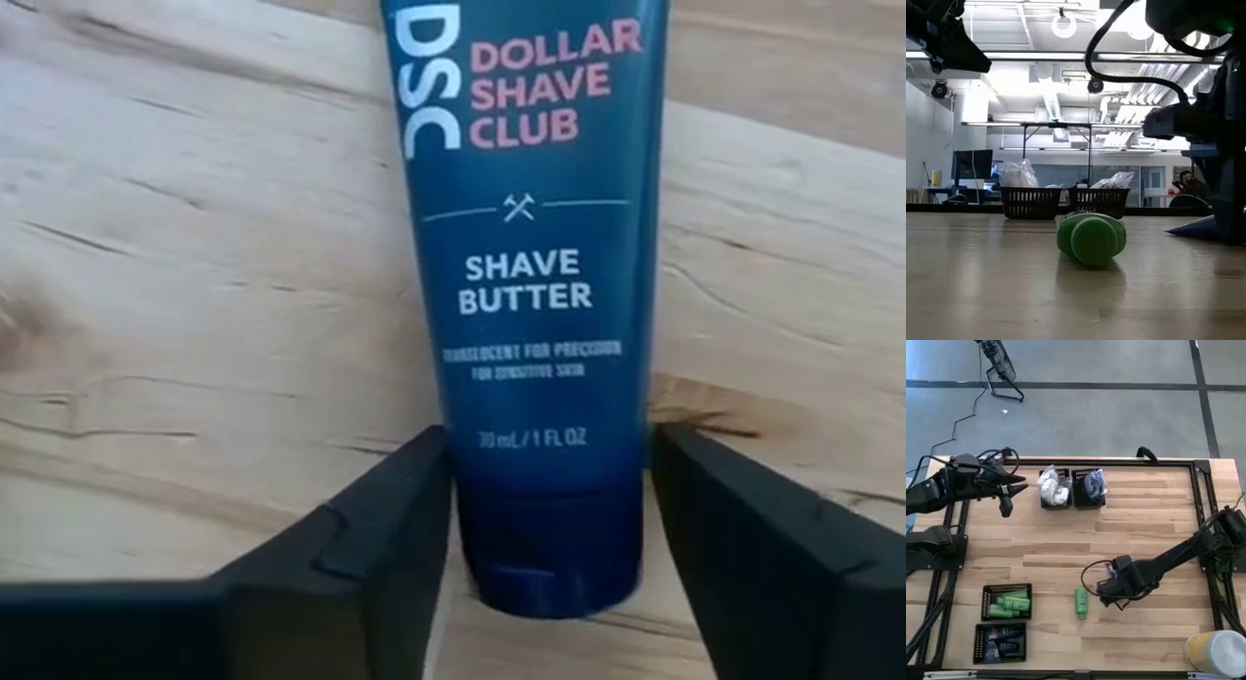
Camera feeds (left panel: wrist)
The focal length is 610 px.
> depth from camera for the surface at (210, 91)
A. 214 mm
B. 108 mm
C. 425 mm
B
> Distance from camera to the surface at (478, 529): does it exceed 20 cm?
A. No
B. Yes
A
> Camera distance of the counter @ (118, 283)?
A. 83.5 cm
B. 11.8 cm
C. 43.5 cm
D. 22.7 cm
B
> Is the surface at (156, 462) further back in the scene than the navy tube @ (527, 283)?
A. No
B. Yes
B
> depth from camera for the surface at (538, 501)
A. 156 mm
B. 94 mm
B
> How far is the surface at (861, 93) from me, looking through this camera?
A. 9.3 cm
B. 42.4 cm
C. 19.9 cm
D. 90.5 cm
A
